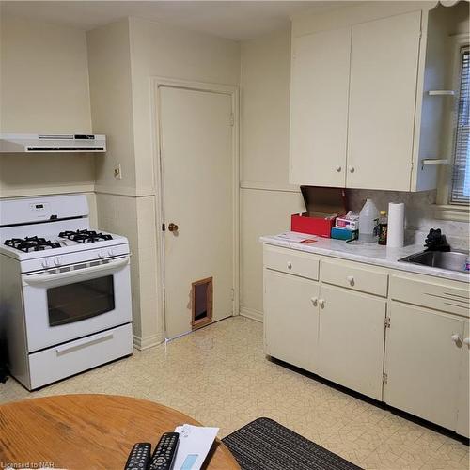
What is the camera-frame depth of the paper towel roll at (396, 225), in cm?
283.0
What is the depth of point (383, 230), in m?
2.912
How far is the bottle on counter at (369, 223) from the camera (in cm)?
299.6
